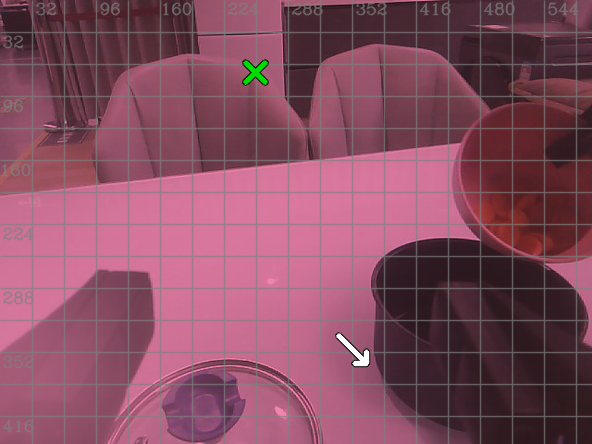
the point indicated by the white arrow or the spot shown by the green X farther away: The spot shown by the green X
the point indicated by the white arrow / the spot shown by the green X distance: 851 mm
